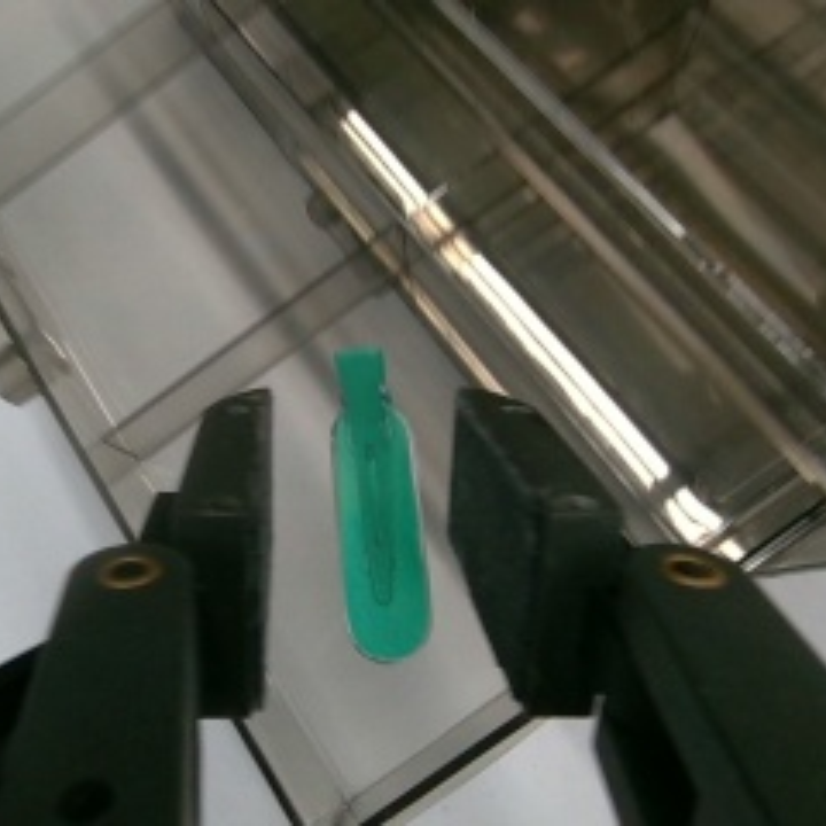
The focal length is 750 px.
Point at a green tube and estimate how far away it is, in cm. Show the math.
Location: (376, 524)
Edges: (360, 350), (394, 658)
Size in the image = sqrt((394 - 360)^2 + (658 - 350)^2) = 310 px
Real size: about 4.5 cm
Distance = focal length * real size / size in the image = 750 * 4.5 / 310 = 10.9 cm
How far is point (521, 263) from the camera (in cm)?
21.3
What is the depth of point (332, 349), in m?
0.22
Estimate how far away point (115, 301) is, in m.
0.24
